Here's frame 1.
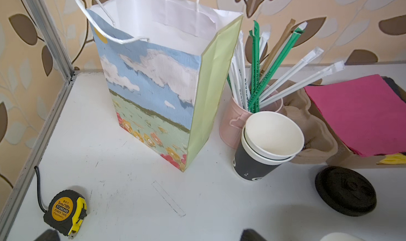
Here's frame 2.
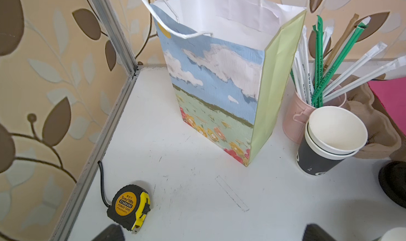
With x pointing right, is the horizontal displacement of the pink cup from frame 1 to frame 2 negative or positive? positive
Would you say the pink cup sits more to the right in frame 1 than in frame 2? no
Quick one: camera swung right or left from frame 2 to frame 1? right
